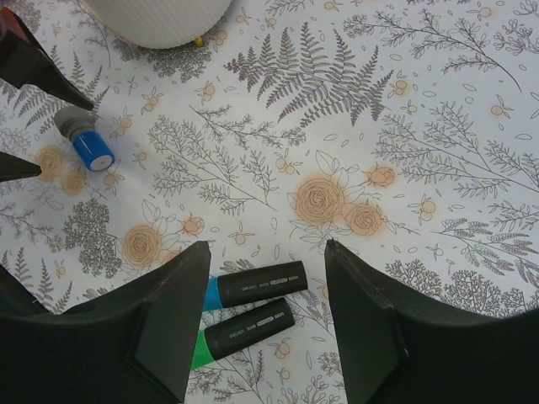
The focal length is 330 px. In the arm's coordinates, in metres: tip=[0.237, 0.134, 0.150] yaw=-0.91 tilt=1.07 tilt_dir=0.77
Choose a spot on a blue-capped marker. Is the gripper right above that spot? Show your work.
Blue-capped marker: at (73, 122)
Where the gripper would land: (301, 258)
Gap right in the picture ≈ -0.214 m
Gap up in the picture ≈ 0.130 m
Picture right, in the arm's axes = (cos(yaw), sin(yaw)) = (cos(-0.91), sin(-0.91)) = (0.614, -0.790)
Picture up, in the arm's axes = (-sin(yaw), cos(yaw)) = (0.790, 0.614)
Move = gap right * picture right + gap up * picture up = -0.214 * (0.614, -0.790) + 0.130 * (0.790, 0.614) = (-0.029, 0.249) m
Goal = tip + move = (0.237, 0.134) + (-0.029, 0.249) = (0.208, 0.383) m
Length of the move = sqrt((-0.029)^2 + 0.249^2) = 0.251 m
Lined up (within 0.02 m)? 0.251 >= 0.02, so no
